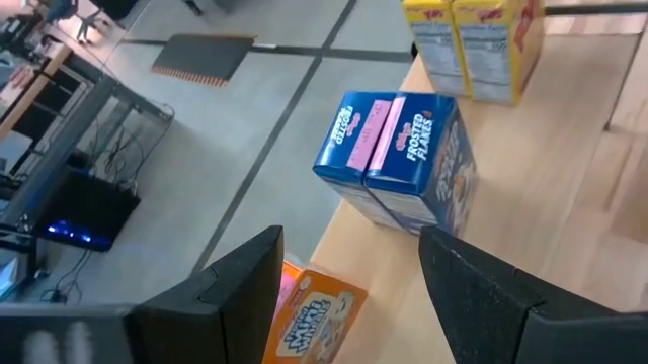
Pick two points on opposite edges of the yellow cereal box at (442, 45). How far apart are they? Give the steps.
True size ≈ 3.7 cm
Edges: (419, 51), (459, 42)
Size in pixels = sqrt((459 - 419)^2 + (51 - 42)^2) = 41 px
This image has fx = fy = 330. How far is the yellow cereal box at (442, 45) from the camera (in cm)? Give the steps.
Distance from the camera = focal length * true size / size in pixels = 330 * 3.7 / 41 = 29.8 cm
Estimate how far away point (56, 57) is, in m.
2.106
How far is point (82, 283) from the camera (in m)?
2.375
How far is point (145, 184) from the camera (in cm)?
252.8
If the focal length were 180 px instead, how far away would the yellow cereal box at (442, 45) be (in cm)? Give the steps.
Distance from the camera = focal length * true size / size in pixels = 180 * 3.7 / 41 = 16.2 cm
